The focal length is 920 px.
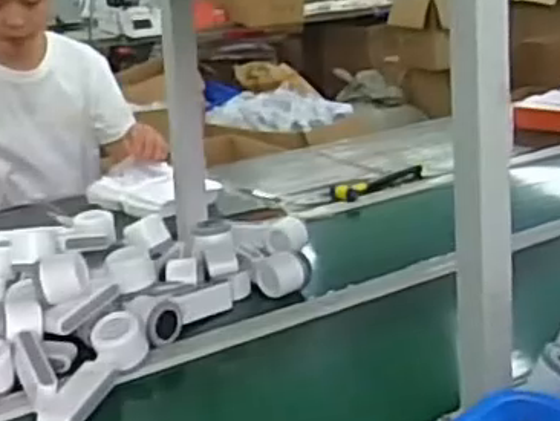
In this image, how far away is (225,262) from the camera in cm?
130.7

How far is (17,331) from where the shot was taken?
111.6cm

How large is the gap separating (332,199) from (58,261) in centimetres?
68.7

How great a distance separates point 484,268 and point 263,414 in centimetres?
105.0

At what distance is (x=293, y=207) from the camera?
174.4 cm

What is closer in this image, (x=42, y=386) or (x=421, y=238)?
(x=42, y=386)

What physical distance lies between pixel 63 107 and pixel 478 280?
1.42 m

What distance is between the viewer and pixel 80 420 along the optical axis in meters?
1.02

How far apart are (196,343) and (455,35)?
54.7cm

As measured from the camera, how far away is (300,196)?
5.753 ft

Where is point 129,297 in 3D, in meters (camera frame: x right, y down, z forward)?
(-0.196, 0.113, 1.229)

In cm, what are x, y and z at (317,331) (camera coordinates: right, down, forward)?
(7.4, 23.3, 180.2)

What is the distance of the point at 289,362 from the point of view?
6.021 ft

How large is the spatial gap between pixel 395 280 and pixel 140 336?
1.160 feet

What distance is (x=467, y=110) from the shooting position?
0.88 m

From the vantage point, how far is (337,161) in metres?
2.08

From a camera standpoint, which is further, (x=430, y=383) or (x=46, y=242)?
(x=430, y=383)

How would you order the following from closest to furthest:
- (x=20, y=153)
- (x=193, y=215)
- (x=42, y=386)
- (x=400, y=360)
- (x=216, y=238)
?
(x=42, y=386) < (x=216, y=238) < (x=193, y=215) < (x=400, y=360) < (x=20, y=153)

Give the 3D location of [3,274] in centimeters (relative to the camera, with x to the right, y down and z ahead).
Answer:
(-36.6, 8.4, 125.6)

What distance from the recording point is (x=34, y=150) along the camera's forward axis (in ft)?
6.67

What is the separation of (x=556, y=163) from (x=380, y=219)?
754 mm

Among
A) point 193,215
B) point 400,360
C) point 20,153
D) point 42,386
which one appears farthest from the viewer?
point 20,153

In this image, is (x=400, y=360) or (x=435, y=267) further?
(x=400, y=360)
